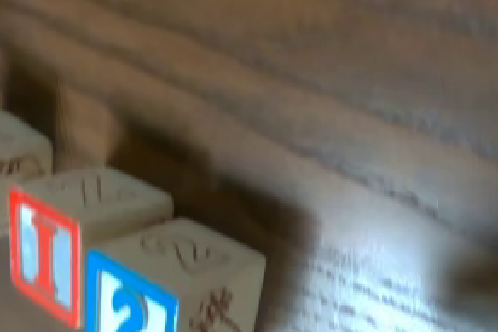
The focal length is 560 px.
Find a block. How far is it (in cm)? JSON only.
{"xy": [75, 208], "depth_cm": 13.0}
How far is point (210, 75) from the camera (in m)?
0.125
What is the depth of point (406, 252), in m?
0.109
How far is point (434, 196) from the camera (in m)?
0.102
